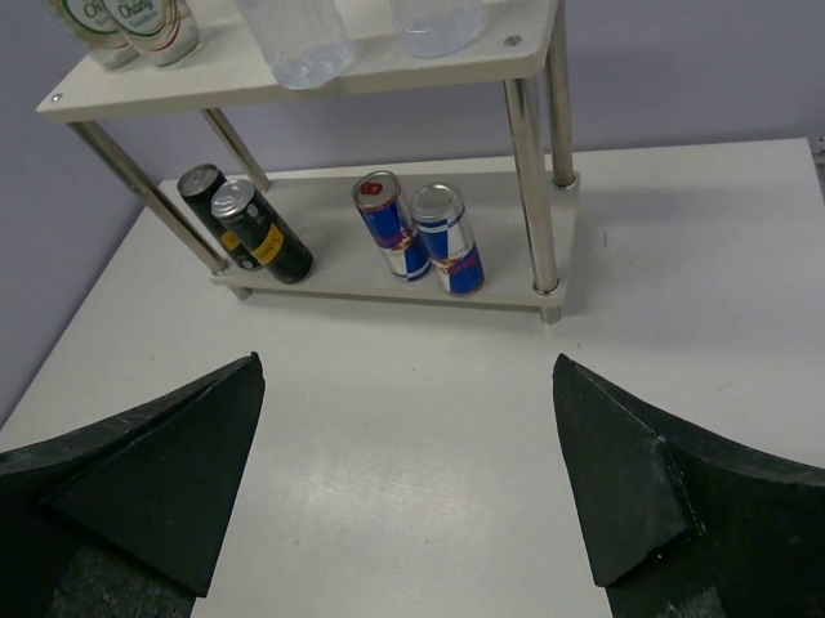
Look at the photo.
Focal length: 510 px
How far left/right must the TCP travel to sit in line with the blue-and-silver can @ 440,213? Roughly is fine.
Right: 2 centimetres.
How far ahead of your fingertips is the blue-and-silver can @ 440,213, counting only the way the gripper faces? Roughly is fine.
29 centimetres.
